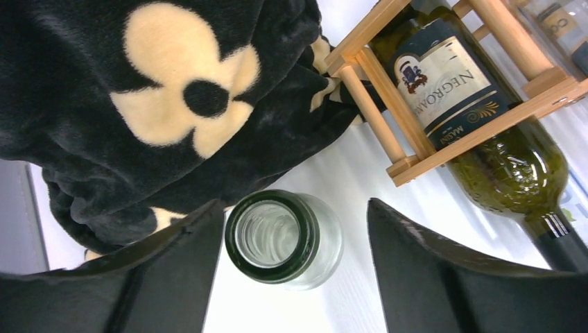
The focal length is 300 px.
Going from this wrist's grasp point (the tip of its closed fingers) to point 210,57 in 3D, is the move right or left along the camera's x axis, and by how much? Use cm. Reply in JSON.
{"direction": "left", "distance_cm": 4.5}

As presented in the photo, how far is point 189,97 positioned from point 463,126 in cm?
19.7

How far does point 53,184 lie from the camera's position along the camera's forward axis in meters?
0.331

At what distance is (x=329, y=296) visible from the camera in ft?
1.192

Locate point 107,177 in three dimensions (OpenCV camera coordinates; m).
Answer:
(-0.148, 0.008, 0.230)

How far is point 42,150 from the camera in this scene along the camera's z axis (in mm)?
216

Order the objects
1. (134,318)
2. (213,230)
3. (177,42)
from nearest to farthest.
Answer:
(134,318), (213,230), (177,42)

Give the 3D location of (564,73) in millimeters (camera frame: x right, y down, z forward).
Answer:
(149, -52, 166)

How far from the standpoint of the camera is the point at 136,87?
15.3cm

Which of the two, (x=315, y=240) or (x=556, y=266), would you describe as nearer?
(x=315, y=240)

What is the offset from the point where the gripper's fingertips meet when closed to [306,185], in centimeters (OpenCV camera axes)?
(1.2, 0.5, 24.9)

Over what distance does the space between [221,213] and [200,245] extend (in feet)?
0.090

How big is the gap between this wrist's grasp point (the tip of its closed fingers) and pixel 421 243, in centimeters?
7.2

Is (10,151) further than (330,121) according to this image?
No

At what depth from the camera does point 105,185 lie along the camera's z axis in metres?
0.246

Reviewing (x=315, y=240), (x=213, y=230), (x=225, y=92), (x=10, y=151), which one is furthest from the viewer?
(x=10, y=151)

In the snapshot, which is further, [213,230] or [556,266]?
[556,266]

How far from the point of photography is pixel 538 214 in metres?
0.222

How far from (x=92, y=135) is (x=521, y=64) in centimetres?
26.8

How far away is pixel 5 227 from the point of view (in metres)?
0.405

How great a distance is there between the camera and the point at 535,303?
4.7cm

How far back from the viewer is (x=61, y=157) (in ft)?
0.720

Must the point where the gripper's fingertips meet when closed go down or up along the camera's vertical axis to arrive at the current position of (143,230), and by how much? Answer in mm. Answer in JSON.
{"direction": "down", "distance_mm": 48}

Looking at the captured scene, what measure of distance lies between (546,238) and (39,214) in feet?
1.894

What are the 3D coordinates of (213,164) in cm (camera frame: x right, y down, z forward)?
(-7.3, -0.2, 25.4)

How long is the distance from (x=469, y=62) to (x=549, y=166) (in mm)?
96

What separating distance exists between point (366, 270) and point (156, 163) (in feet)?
0.916
